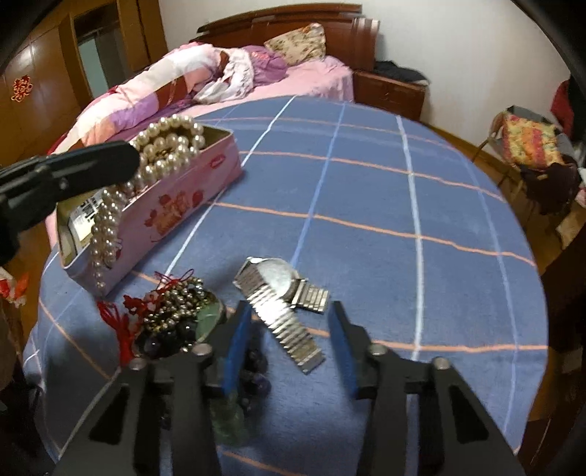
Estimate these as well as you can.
- the spot at column 370, row 390 depth: 6.2 cm.
- the spot at column 279, row 126 depth: 27.3 cm.
- the spot at column 325, row 375 depth: 11.0 cm.
- the spot at column 192, row 253 depth: 16.7 cm.
- the spot at column 200, row 93 depth: 79.5 cm.
- the spot at column 325, row 201 depth: 18.8 cm.
